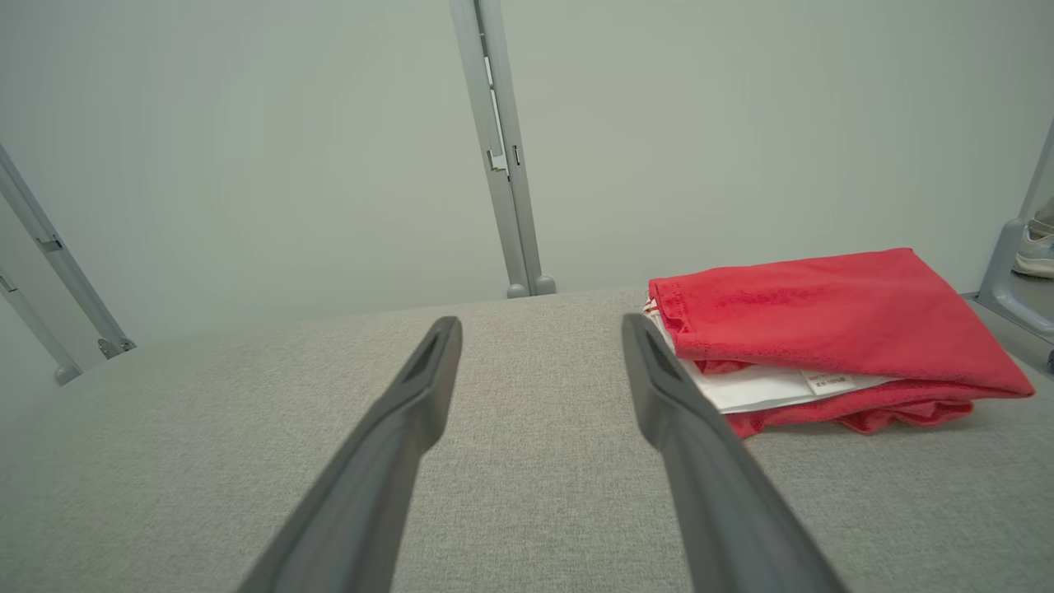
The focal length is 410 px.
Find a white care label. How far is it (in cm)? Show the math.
Location: (828, 384)
Opposite edges: (807, 383), (855, 383)
Span in pixels = 855 - 807 = 48 px
Actual span ≈ 2.8 cm
Depth = focal length · actual span / span in pixels = 410 · 2.8 / 48 = 23.9 cm
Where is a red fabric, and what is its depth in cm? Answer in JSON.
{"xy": [858, 314], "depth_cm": 25.5}
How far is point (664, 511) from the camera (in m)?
0.22
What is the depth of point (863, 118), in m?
0.66
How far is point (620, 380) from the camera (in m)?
0.32
